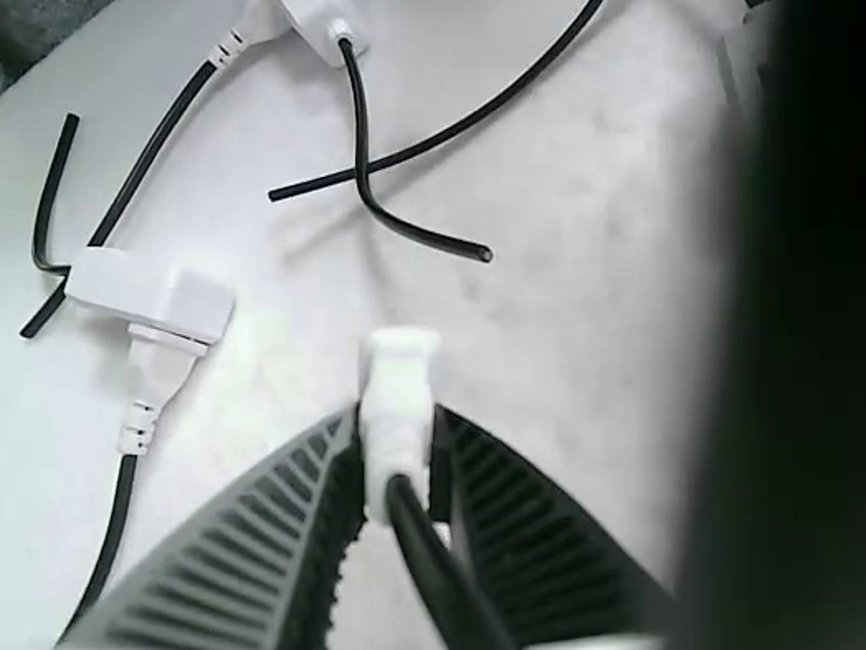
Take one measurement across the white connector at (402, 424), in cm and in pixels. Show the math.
True size ~ 1.2 cm
Opposite edges: (358, 423), (431, 426)
Size in pixels = sqrt((431 - 358)**2 + (426 - 423)**2) = 73 px
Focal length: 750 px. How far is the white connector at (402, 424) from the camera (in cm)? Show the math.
Depth = focal length * true size / size in pixels = 750 * 1.2 / 73 = 12.3 cm
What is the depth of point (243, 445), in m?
0.217
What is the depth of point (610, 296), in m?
0.189
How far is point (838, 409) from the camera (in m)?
0.161
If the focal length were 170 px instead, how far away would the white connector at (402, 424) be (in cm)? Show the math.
Depth = focal length * true size / size in pixels = 170 * 1.2 / 73 = 2.8 cm
